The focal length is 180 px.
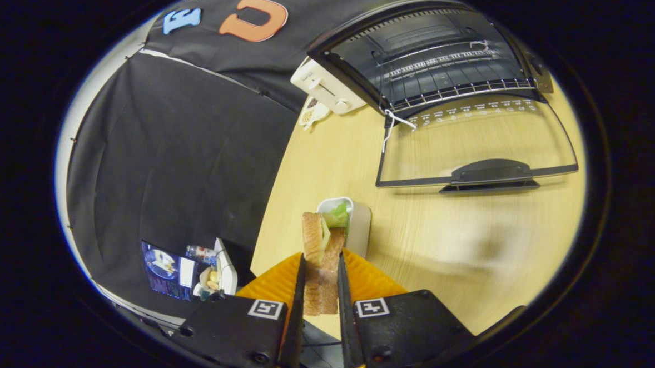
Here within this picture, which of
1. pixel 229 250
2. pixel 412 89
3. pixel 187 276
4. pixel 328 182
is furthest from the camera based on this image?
pixel 229 250

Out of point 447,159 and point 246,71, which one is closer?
point 447,159

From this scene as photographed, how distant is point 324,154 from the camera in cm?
41.6

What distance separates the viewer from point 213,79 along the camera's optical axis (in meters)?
0.65

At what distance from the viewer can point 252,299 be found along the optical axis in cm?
6.5

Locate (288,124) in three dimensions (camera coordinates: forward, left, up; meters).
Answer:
(0.934, 0.212, 0.376)

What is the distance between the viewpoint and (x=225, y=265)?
0.66 meters

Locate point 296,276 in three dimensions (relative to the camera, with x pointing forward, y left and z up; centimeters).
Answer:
(10.2, 1.9, -6.8)

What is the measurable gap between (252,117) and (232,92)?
0.20 m

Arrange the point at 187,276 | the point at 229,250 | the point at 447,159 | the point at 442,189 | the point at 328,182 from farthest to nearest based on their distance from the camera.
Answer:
1. the point at 229,250
2. the point at 187,276
3. the point at 328,182
4. the point at 447,159
5. the point at 442,189

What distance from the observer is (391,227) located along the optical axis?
0.22m

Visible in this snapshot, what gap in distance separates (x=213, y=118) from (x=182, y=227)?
0.68 meters

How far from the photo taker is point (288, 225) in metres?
0.41

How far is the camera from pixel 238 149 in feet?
2.74

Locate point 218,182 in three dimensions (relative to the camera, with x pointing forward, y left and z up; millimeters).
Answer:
(816, 554, 14)

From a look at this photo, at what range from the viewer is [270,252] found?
1.403 ft

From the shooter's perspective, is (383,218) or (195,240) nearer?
(383,218)

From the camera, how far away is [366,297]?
7.6 cm

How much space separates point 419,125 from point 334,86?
176 mm

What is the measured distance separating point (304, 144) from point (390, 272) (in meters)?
0.44

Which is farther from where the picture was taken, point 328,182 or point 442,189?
point 328,182

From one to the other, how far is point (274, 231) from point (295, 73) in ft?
1.47

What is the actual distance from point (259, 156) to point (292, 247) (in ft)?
2.25
